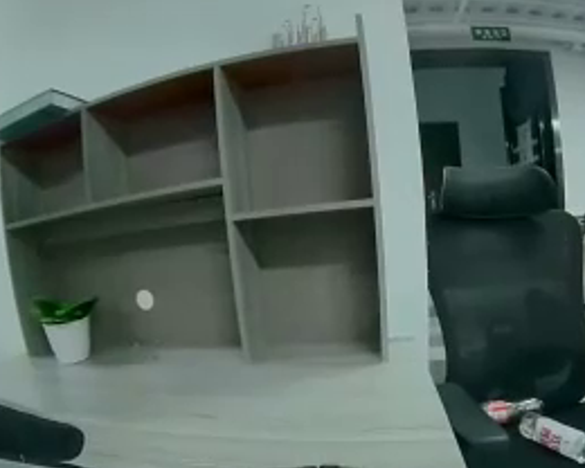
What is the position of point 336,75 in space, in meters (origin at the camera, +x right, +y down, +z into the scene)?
(0.082, -0.315, 0.659)

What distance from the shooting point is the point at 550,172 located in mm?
2652

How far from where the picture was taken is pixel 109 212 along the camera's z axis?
0.737 metres

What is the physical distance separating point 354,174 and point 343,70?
20.2cm

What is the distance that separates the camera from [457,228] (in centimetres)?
88.0

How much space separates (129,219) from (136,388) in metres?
0.402

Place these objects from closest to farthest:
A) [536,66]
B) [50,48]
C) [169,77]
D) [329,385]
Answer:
[329,385] → [169,77] → [50,48] → [536,66]

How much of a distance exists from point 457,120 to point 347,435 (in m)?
3.599

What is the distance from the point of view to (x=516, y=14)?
2457mm

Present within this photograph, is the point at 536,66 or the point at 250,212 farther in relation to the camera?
the point at 536,66

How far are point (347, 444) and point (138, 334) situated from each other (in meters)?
0.654

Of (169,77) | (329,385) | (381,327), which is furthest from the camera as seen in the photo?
(169,77)

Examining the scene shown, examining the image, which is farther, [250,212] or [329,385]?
[250,212]

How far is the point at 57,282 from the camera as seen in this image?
2.759 feet

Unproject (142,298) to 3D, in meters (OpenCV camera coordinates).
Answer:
(-0.365, 0.147, 0.789)

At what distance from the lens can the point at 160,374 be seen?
0.585m

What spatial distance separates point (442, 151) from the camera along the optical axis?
328.1cm

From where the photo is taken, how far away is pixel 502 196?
0.863 meters

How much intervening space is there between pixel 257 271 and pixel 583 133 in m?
3.405

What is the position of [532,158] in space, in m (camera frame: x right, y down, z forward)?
(2.256, -0.801, 2.851)

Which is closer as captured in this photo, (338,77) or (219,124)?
(219,124)

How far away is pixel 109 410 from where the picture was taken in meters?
0.448

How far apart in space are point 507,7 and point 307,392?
3.432m
